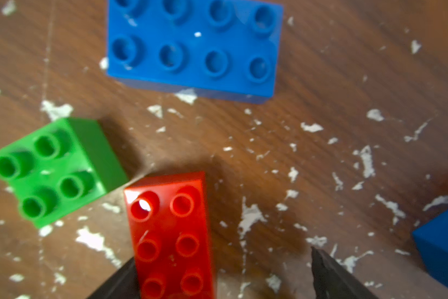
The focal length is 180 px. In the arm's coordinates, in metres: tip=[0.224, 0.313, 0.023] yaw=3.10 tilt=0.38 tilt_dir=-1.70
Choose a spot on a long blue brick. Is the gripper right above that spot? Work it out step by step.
Long blue brick: pixel (195, 45)
Spot straight below the gripper: (225, 258)
Gap right in the image ≈ -0.014 m
Gap up in the image ≈ 0.091 m
Image right, in the arm's axes = (cos(yaw), sin(yaw)) = (cos(3.10), sin(3.10)) = (-0.999, 0.042)
Image up, in the arm's axes = (-sin(yaw), cos(yaw)) = (-0.042, -0.999)
Move = gap right × image right + gap up × image up = -0.014 × (-0.999, 0.042) + 0.091 × (-0.042, -0.999) = (0.010, -0.091) m
Target = tip + move = (0.224, 0.313) + (0.010, -0.091) = (0.234, 0.222) m
Length of the move = √(0.010² + (-0.091)²) = 0.092 m
Lined up (within 0.02 m)? 0.092 ≥ 0.02, so no
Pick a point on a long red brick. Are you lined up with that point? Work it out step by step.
Long red brick: pixel (173, 248)
Spot straight below the gripper: (225, 258)
Gap right in the image ≈ -0.023 m
Gap up in the image ≈ 0.018 m
Image right, in the arm's axes = (cos(yaw), sin(yaw)) = (cos(3.10), sin(3.10)) = (-0.999, 0.042)
Image up, in the arm's axes = (-sin(yaw), cos(yaw)) = (-0.042, -0.999)
Move = gap right × image right + gap up × image up = -0.023 × (-0.999, 0.042) + 0.018 × (-0.042, -0.999) = (0.022, -0.019) m
Target = tip + move = (0.224, 0.313) + (0.022, -0.019) = (0.246, 0.294) m
Length of the move = √(0.022² + (-0.019)²) = 0.029 m
Lined up (within 0.02 m)? 0.029 ≥ 0.02, so no
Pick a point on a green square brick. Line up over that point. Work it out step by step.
Green square brick: pixel (54, 169)
Spot straight below the gripper: (225, 258)
Gap right in the image ≈ -0.067 m
Gap up in the image ≈ 0.047 m
Image right, in the arm's axes = (cos(yaw), sin(yaw)) = (cos(3.10), sin(3.10)) = (-0.999, 0.042)
Image up, in the arm's axes = (-sin(yaw), cos(yaw)) = (-0.042, -0.999)
Move = gap right × image right + gap up × image up = -0.067 × (-0.999, 0.042) + 0.047 × (-0.042, -0.999) = (0.065, -0.050) m
Target = tip + move = (0.224, 0.313) + (0.065, -0.050) = (0.289, 0.263) m
Length of the move = √(0.065² + (-0.050)²) = 0.082 m
Lined up before moving (within 0.02 m)? 0.082 ≥ 0.02, so no
